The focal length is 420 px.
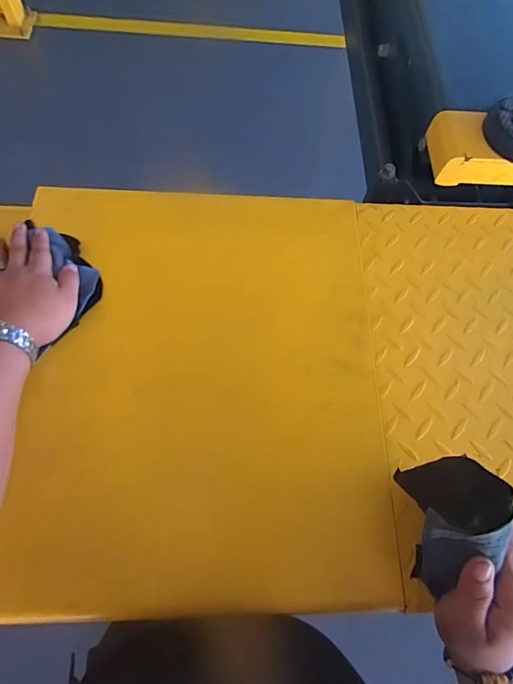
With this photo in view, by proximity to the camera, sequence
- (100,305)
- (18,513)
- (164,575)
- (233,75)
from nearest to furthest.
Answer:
(18,513), (164,575), (100,305), (233,75)

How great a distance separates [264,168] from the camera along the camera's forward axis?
7.923 ft

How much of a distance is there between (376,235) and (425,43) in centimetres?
36.0

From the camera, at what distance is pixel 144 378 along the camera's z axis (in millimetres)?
495

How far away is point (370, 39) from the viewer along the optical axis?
2.828ft

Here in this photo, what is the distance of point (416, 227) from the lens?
57.0 centimetres

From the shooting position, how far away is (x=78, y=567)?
0.418 metres

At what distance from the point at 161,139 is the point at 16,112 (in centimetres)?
76.2

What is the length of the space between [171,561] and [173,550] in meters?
0.010

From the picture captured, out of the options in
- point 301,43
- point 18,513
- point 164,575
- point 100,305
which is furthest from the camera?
point 301,43

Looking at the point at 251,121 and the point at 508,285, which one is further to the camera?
the point at 251,121

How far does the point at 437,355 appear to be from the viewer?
0.505 m

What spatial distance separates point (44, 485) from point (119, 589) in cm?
12.6

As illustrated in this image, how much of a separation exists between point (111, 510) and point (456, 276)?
19.62 inches

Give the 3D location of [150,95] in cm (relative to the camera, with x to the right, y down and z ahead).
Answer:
(-59.9, -141.2, 234.0)

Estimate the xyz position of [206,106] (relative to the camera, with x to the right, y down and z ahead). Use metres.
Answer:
(-0.288, -1.367, 2.367)

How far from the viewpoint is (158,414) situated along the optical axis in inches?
19.43

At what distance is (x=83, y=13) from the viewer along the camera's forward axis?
2050 millimetres

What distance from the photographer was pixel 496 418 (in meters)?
0.476

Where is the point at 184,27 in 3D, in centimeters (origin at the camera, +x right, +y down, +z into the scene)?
(-36.7, -163.5, 210.0)

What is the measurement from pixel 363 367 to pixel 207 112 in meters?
2.349

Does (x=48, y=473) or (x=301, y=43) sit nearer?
(x=48, y=473)

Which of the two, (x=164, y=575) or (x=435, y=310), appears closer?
(x=164, y=575)
